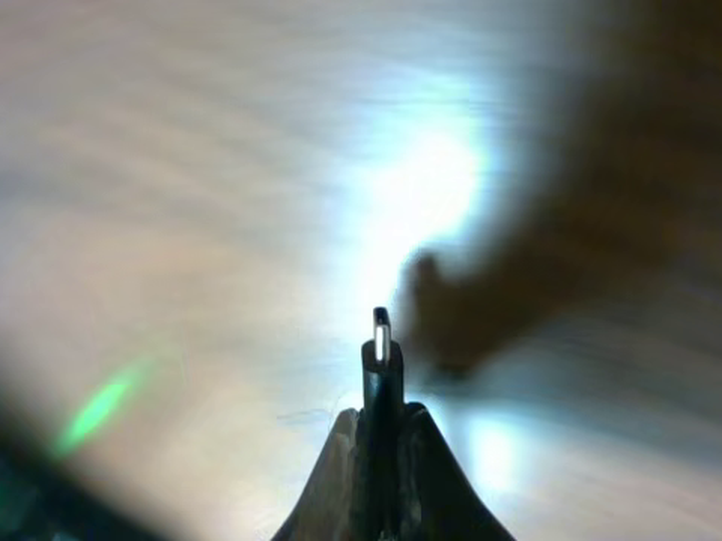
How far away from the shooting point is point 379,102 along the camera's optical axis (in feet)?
0.23

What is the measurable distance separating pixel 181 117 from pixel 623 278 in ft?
0.26

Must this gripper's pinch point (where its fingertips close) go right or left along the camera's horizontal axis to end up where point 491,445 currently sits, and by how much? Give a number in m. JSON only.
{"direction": "right", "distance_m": 0.025}

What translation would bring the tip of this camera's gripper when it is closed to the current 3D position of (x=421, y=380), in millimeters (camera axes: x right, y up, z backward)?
(11, 12, -4)

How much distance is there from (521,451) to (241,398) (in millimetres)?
79

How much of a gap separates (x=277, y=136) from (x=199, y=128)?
0.02 metres

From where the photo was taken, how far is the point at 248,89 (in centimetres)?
8.0

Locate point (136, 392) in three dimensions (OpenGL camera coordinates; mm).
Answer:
(-80, -44, -175)

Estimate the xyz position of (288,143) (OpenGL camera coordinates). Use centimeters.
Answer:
(-1.2, 2.2, -8.3)

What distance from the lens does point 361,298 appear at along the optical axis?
0.312 feet

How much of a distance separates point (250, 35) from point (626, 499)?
0.342ft

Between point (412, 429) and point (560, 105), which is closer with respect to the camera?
point (560, 105)

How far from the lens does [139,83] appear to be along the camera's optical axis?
92 mm

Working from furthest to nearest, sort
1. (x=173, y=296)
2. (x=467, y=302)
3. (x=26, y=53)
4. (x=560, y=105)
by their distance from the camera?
(x=173, y=296), (x=26, y=53), (x=467, y=302), (x=560, y=105)

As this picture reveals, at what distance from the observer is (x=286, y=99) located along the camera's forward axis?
0.256ft

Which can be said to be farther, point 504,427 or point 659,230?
point 504,427

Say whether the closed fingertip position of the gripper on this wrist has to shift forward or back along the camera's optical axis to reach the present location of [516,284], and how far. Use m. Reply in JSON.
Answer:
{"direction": "back", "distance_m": 0.018}

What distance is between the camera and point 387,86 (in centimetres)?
6.9

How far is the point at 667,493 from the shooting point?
84 mm

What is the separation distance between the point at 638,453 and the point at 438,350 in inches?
1.49

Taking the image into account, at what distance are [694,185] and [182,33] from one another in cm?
7.9

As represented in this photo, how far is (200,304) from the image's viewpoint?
0.12m

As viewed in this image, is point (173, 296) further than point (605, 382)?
Yes

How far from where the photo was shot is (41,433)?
0.24 meters

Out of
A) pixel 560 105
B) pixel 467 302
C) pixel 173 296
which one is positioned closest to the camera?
pixel 560 105

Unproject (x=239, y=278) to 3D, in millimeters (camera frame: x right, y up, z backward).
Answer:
(-27, -2, -110)

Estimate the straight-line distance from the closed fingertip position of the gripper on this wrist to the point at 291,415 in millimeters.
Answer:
43
